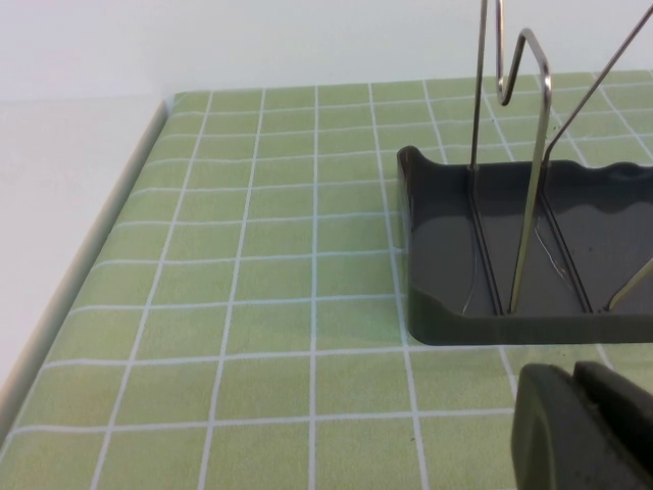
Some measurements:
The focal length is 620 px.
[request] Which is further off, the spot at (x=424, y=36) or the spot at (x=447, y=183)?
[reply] The spot at (x=424, y=36).
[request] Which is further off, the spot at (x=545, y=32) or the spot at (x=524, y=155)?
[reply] The spot at (x=545, y=32).
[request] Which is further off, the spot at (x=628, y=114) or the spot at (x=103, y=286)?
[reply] The spot at (x=628, y=114).
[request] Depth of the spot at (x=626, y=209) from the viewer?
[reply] 402 mm.
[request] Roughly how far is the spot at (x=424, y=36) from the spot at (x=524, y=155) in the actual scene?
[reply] 145 mm.
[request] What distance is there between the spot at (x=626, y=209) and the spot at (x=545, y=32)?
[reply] 204 mm.
